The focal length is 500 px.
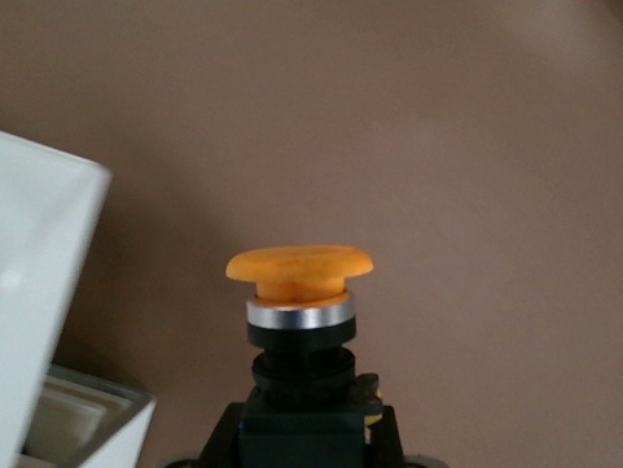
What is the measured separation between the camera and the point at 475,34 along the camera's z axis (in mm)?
460

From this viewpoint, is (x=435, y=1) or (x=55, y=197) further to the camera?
(x=435, y=1)

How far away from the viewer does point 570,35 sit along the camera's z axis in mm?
454

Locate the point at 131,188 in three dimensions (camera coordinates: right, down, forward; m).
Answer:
(-0.168, -0.042, 0.482)

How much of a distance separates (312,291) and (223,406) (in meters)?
0.387

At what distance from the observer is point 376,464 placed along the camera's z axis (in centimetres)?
12.3

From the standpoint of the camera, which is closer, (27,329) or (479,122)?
(27,329)

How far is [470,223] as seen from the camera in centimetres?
46.2

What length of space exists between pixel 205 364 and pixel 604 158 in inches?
16.68

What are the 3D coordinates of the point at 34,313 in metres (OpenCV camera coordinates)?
(-0.150, 0.043, 0.280)

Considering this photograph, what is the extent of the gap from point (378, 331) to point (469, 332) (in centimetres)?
8.6

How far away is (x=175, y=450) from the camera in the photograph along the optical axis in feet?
1.582

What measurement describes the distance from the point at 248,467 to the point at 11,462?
0.246 meters

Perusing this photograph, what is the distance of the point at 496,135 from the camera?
459 millimetres

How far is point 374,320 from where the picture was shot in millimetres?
469

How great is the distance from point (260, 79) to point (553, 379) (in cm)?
39.5

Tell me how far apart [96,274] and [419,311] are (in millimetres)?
307

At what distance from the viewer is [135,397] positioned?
1.550 ft

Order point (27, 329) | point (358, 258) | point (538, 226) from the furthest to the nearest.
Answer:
point (538, 226), point (27, 329), point (358, 258)

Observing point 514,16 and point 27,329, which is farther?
point 514,16

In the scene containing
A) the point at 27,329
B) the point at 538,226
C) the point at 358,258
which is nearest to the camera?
the point at 358,258

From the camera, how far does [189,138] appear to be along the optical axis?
478 mm

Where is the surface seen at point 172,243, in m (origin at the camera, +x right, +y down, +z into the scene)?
(-0.129, 0.009, 0.480)
